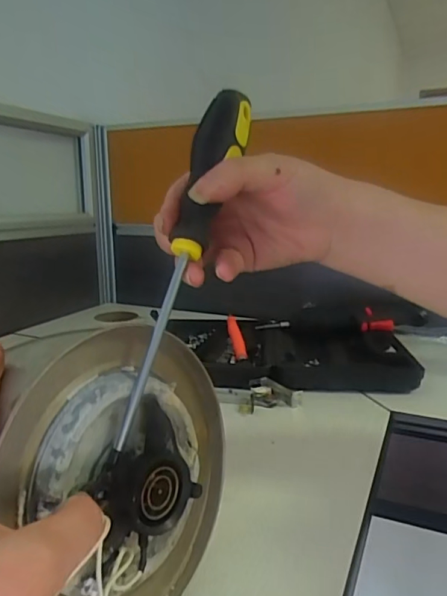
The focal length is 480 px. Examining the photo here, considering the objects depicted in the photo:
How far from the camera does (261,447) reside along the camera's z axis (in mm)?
433

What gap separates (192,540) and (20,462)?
0.133 meters

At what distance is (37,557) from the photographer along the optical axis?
148 mm

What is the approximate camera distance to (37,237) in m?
0.814

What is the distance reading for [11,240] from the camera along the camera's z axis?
77.0 centimetres

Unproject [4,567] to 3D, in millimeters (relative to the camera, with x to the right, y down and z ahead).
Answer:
(-65, 80, 142)

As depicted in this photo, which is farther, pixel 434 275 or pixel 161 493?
pixel 434 275

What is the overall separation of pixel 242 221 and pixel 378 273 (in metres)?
0.096

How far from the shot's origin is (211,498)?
0.983ft

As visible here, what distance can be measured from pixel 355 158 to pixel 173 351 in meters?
0.682

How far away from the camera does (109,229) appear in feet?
3.190

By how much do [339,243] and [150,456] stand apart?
170mm

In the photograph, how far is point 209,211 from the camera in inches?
10.33

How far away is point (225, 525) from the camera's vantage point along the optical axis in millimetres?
325

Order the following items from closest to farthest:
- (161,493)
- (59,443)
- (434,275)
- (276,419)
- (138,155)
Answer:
(59,443)
(161,493)
(434,275)
(276,419)
(138,155)

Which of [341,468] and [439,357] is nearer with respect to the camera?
[341,468]

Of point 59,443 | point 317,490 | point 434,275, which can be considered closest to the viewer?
point 59,443

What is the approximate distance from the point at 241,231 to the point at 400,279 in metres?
0.112

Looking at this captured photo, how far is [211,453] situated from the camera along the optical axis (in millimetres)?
306

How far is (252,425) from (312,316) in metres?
0.252

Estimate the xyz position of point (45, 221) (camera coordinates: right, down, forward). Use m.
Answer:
(-0.315, -0.135, 0.845)

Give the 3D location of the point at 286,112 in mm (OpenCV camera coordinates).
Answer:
(102, -299, 770)
